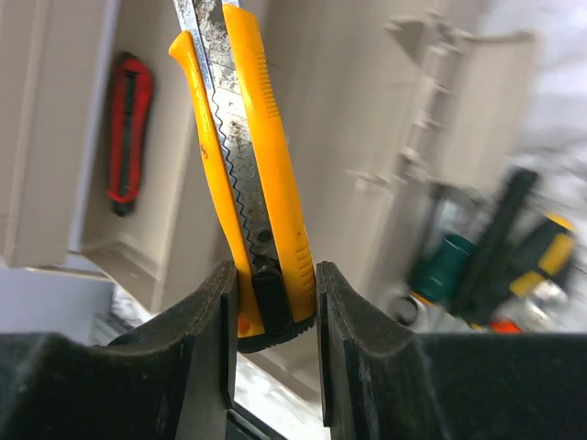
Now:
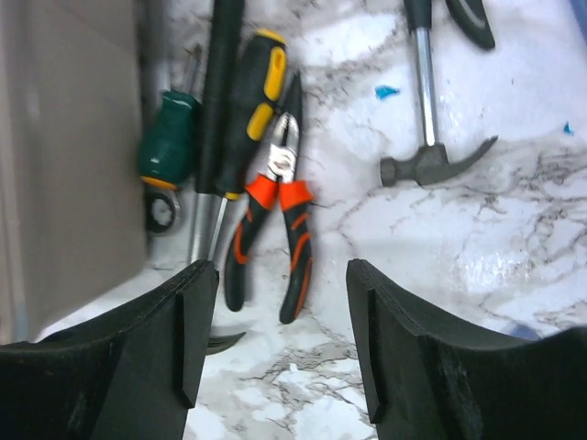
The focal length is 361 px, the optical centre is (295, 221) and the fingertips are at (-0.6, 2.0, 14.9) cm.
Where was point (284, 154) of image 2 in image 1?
[540, 315]
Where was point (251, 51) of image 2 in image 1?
[538, 232]
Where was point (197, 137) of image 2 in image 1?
[464, 275]
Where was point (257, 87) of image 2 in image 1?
[534, 260]
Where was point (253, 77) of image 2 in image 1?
[533, 251]
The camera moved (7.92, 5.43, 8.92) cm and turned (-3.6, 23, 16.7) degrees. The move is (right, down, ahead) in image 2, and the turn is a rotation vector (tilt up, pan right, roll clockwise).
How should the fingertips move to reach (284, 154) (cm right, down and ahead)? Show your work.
Match in image 1: (540, 315)
Lens distortion: small
With the camera's turn undone = (540, 315) rotated by (3.6, -23, -16.7) degrees = (377, 235)
Shift in x = 377 - 284 = 93 px
Pixels from centre = 377 - 295 = 82 px
Depth = (focal length × move right - pixels from centre × move ahead) / shift = (361 × 7.92 - 82 × 8.92) / 93 = (2859.12 - 731.44) / 93 = 2127.68 / 93 = 22.9 cm
Right of the camera = (x - centre x) × depth / focal length = (284 - 295) × 22.9 / 361 = -0.7 cm
Down from the camera = (y - centre y) × depth / focal length = (154 - 221) × 22.9 / 361 = -4.3 cm
Offset = (right, down, depth) - fingertips = (-0.7, -4.3, 22.9) - (-0.6, 2.0, 14.9) = (-0.1, -6.3, 8.0) cm
Between the fingers? no
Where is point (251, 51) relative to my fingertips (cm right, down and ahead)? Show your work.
Match in image 1: (538, 232)
Lens distortion: small
With the camera's turn undone = (538, 232) rotated by (3.6, -23, -16.7) degrees = (358, 169)
Shift in y = 169 - 51 = 118 px
Pixels from centre = 169 - 221 = -52 px
Depth = (focal length × move down - pixels from centre × move ahead) / shift = (361 × 5.43 - (-52) × 8.92) / 118 = (1960.23 - (-463.84)) / 118 = 2424.07 / 118 = 20.5 cm
Right of the camera = (x - centre x) × depth / focal length = (251 - 295) × 20.5 / 361 = -2.5 cm
Down from the camera = (y - centre y) × depth / focal length = (51 - 221) × 20.5 / 361 = -9.7 cm
Offset = (right, down, depth) - fingertips = (-2.5, -9.7, 20.5) - (-0.6, 2.0, 14.9) = (-1.9, -11.7, 5.6) cm
Between the fingers? no
